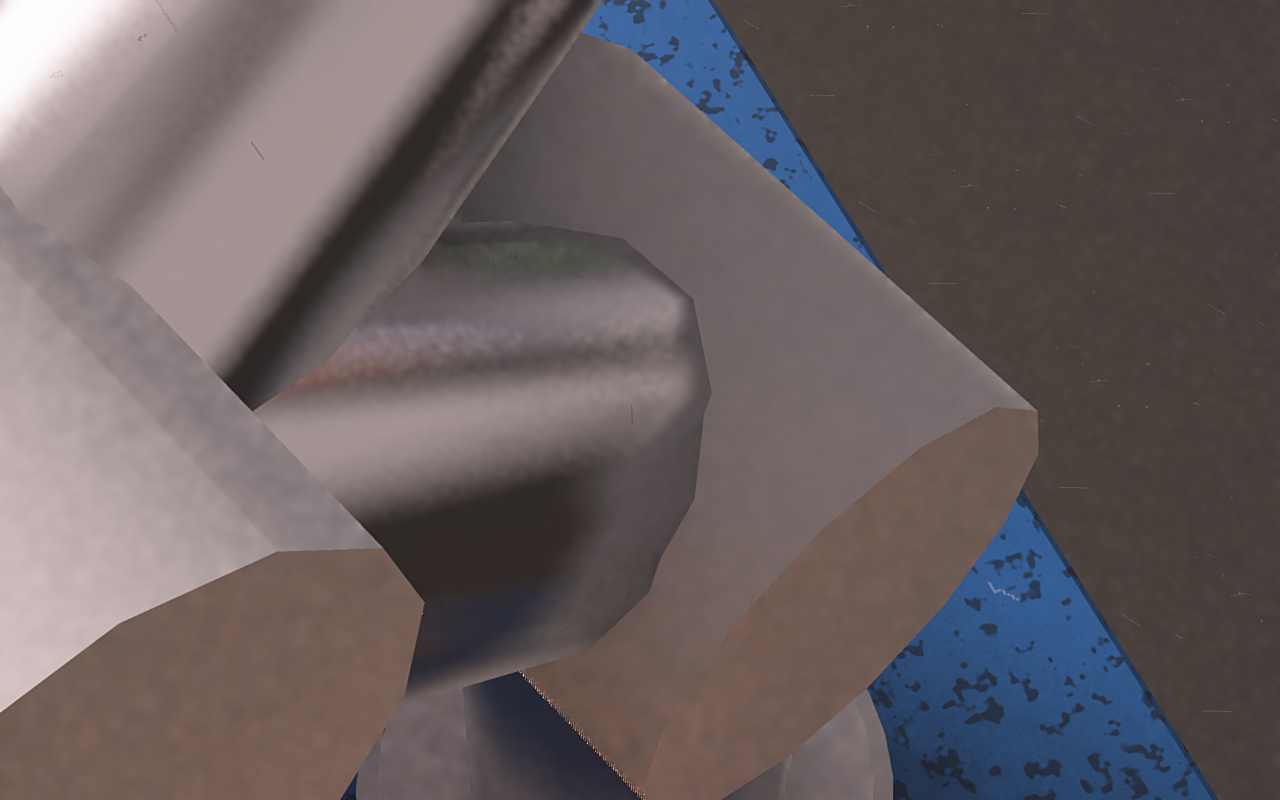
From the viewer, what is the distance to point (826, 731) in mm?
490

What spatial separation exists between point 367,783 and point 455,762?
1.6cm

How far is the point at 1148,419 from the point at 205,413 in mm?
1415

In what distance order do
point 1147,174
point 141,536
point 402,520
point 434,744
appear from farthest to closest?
1. point 1147,174
2. point 434,744
3. point 402,520
4. point 141,536

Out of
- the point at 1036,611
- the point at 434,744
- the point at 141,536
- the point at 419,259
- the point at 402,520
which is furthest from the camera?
the point at 1036,611

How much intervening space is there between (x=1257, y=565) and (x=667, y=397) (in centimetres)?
128.9

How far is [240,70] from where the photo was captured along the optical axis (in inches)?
10.66

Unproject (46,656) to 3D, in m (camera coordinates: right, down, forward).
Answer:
(-0.046, 0.020, 0.211)

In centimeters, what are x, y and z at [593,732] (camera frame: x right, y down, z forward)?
(-0.6, 4.3, 35.0)

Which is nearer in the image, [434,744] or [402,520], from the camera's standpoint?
[402,520]

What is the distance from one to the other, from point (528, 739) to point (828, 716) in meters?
0.05

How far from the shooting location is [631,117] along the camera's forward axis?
362mm

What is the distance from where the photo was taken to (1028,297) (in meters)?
1.65

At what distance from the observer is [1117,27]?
5.774 ft

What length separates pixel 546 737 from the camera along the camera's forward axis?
1.340ft

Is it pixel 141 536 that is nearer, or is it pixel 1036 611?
pixel 141 536

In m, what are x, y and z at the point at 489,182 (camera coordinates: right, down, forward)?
(-0.020, -0.028, 0.351)

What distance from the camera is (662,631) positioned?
0.33m

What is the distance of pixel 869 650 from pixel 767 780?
0.221 feet

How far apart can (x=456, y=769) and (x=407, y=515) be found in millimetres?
209

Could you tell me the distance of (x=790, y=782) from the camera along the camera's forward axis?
485 millimetres

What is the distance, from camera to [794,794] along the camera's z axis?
484 millimetres
